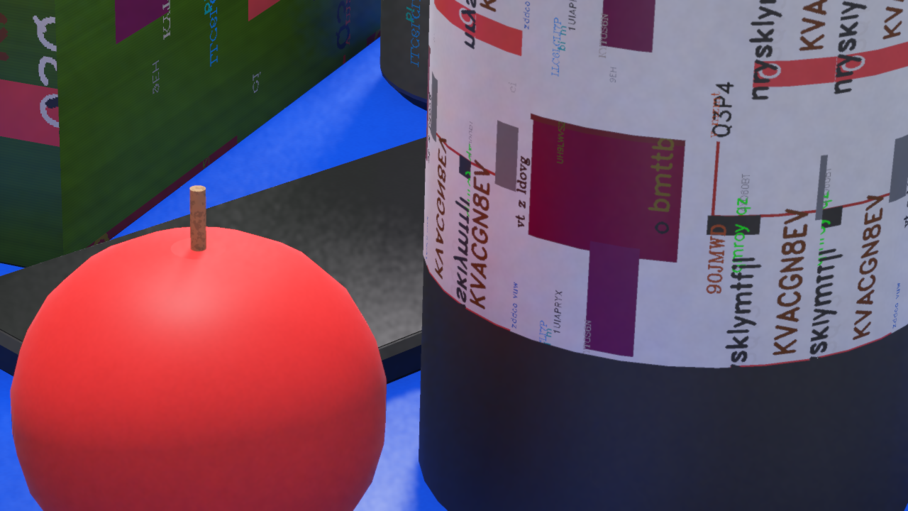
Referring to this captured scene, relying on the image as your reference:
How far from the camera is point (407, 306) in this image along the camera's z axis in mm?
503

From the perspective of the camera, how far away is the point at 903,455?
1.449 feet

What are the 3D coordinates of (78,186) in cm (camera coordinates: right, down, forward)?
(-7.6, -1.4, 52.9)

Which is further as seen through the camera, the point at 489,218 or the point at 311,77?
the point at 311,77

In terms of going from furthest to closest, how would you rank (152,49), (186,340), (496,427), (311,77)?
(311,77) → (152,49) → (496,427) → (186,340)

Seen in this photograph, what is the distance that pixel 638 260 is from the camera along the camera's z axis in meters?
0.404

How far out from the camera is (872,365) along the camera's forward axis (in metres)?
0.422

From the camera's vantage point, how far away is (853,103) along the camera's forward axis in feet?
1.304

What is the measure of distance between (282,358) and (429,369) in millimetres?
56

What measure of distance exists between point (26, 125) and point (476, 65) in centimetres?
14.2

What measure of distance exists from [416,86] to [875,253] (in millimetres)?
224

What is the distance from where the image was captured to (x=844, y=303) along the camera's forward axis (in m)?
0.412

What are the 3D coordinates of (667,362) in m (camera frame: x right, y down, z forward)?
(0.034, 0.017, 0.409)

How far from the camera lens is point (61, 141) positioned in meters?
0.519

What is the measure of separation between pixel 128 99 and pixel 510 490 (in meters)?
0.154

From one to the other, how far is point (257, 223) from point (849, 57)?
177 millimetres

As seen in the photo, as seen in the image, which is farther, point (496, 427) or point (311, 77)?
point (311, 77)

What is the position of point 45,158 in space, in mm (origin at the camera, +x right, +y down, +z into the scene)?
(-82, -19, 521)

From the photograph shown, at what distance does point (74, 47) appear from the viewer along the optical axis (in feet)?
1.697

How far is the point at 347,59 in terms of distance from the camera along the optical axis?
0.653 m

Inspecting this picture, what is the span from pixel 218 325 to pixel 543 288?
53 millimetres

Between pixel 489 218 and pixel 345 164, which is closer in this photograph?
pixel 489 218

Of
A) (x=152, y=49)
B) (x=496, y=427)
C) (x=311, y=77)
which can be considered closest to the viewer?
(x=496, y=427)
